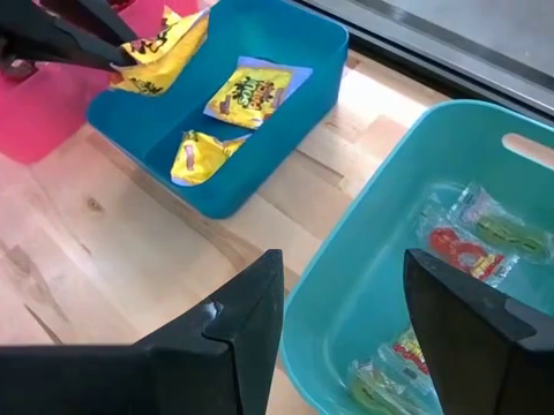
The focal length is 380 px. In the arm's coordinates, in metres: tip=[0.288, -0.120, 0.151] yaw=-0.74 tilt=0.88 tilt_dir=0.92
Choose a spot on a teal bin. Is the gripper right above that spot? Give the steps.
Teal bin: at (551, 173)
Going straight down, the gripper lands at: (359, 351)
Gap right in the image: about 0.130 m
Gap up in the image: about 0.102 m
Image right, in the arm's axes = (cos(yaw), sin(yaw)) = (cos(-0.74), sin(-0.74)) = (0.738, -0.674)
Image up, in the arm's axes = (-sin(yaw), cos(yaw)) = (0.674, 0.738)
Move = gap right * image right + gap up * image up = 0.130 * (0.738, -0.674) + 0.102 * (0.674, 0.738) = (0.165, -0.012) m
Target = tip + move = (0.288, -0.120) + (0.165, -0.012) = (0.453, -0.132) m
Length of the move = sqrt(0.165^2 + (-0.012)^2) = 0.165 m
Lined up (within 0.02 m)? 0.165 >= 0.02, so no
